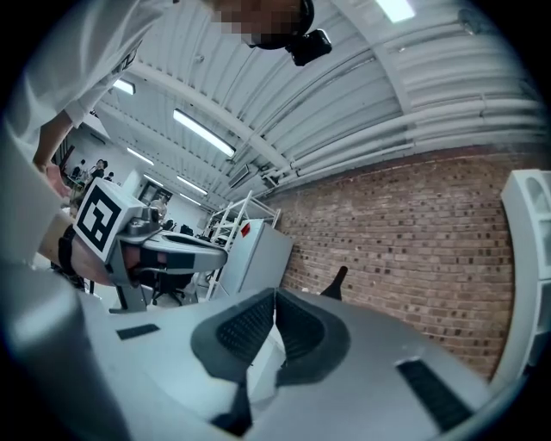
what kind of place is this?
Indoor workshop or lab
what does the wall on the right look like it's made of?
It looks like it's made of brick.
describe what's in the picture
A fisheye view from a gripper with black-padded fingers, with a person in a white top holding a similar device with a black-and-white marker, in a room with a patterned wall and strip lights.
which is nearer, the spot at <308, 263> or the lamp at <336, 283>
the lamp at <336, 283>
